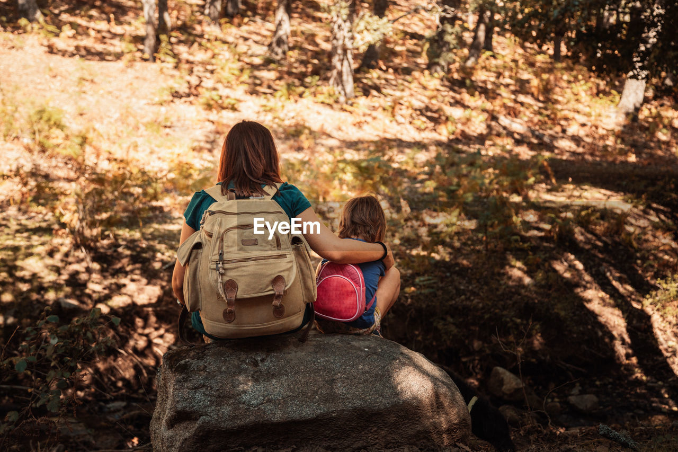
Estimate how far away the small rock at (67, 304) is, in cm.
550.0
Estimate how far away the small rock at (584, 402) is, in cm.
536.7
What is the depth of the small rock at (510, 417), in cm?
500.0
